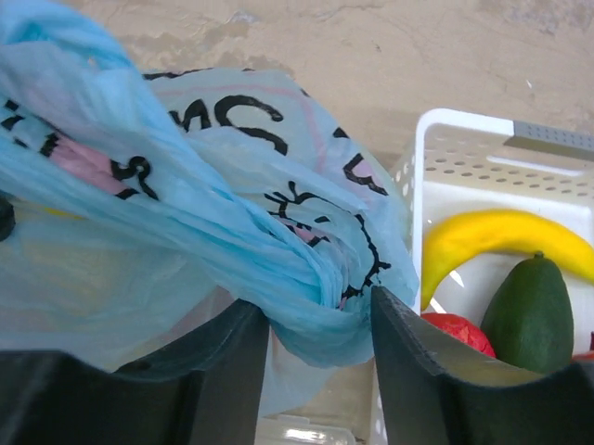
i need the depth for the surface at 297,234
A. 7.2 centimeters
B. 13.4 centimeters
B.
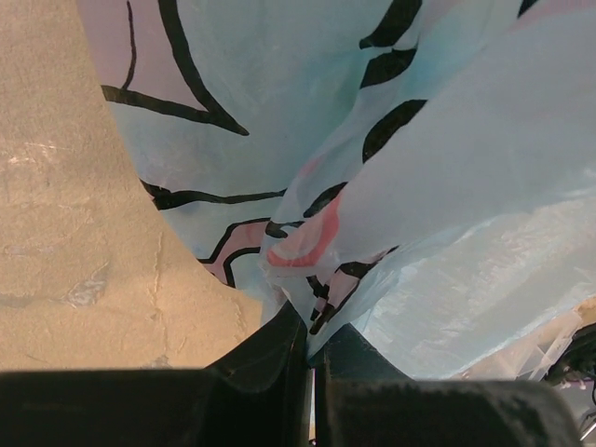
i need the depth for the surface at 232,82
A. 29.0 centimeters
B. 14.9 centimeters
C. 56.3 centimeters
B.
